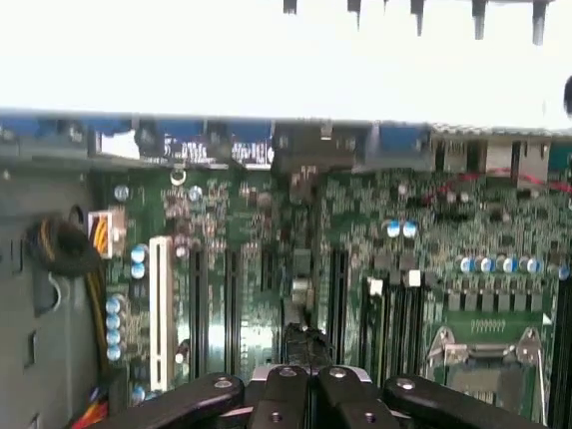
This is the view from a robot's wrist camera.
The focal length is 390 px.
Query: Pick the farther one: the point at (68,201) or the point at (344,315). Reply in plain English.
Result: The point at (344,315).
Query: Depth of the point at (286,131) from the viewer in centimeters? Reply in plain English.
Result: Maybe 11.8 cm.
Query: Next: depth of the point at (275,173) minus depth of the point at (118,90). (Unit: centimeters) Reply in plain English.
Result: About 15.3 cm further away.
